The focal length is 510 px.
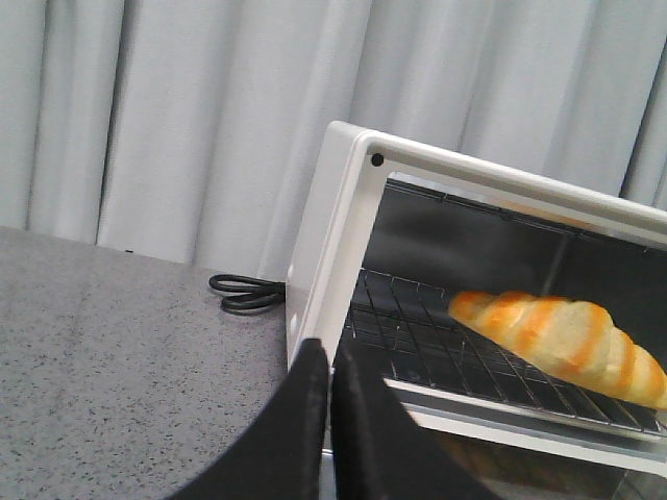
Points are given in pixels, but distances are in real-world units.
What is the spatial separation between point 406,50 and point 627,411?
0.40 m

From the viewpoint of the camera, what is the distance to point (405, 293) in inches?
22.56

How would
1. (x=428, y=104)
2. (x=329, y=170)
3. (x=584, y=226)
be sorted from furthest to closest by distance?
1. (x=428, y=104)
2. (x=329, y=170)
3. (x=584, y=226)

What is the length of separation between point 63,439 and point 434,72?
1.511 ft

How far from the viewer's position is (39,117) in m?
0.56

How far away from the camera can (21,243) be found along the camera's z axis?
0.55 m

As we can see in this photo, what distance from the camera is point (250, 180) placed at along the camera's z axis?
1.938 feet

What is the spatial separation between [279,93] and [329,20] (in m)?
0.09

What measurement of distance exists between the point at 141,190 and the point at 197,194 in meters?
0.06

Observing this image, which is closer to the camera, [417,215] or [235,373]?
[235,373]

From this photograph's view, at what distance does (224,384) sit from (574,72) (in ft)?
1.48

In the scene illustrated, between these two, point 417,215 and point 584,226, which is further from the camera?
point 417,215

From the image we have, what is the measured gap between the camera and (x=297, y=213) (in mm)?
589

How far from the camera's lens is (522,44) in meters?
0.52

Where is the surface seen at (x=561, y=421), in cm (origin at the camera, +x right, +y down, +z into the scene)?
(15.9, 13.7, 36.2)

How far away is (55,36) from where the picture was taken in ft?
1.78

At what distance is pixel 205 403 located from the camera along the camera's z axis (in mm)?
359

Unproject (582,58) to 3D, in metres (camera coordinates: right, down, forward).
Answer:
(0.252, -0.171, 0.524)

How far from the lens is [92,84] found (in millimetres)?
549

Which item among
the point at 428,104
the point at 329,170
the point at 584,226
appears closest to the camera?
the point at 584,226

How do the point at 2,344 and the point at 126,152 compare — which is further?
the point at 126,152

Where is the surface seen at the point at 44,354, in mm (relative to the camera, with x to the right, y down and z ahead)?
(-206, 91, 366)

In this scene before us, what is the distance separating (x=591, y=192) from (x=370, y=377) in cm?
30.9
